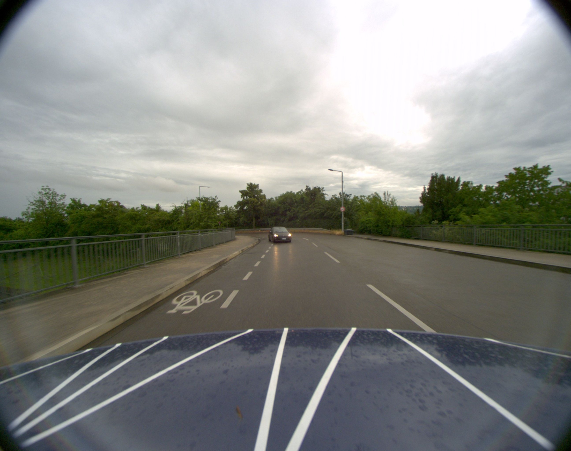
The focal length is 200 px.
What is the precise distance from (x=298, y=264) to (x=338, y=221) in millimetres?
23028

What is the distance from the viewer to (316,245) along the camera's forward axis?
49.9ft

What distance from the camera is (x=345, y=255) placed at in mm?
10544

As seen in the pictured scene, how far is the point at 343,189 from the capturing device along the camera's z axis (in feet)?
85.9

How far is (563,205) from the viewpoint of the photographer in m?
14.1

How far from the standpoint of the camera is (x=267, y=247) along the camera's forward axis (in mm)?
15144

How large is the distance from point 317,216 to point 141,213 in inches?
1105

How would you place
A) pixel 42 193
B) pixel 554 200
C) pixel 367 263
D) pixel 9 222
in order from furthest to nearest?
pixel 9 222 > pixel 42 193 > pixel 554 200 > pixel 367 263

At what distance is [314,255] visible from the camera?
418 inches

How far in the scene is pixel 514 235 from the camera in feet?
35.9

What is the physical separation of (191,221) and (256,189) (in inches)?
766

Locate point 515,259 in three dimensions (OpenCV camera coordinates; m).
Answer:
(9.17, 1.28, 8.04)

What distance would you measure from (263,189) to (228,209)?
29.5 ft

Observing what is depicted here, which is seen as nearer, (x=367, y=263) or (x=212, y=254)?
(x=367, y=263)

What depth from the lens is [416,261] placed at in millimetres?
9019

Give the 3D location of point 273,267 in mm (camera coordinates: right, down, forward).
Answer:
(-520, 1612, 8183)

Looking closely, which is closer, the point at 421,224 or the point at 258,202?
the point at 421,224

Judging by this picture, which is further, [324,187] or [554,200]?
[324,187]

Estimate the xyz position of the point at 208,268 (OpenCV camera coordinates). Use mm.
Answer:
(-2942, 1536, 7542)

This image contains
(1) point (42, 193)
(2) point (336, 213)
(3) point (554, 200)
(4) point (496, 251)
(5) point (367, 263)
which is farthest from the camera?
(1) point (42, 193)

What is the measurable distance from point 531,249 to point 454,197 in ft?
36.0

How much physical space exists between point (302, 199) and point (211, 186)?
18617 mm

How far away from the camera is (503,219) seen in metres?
11.4
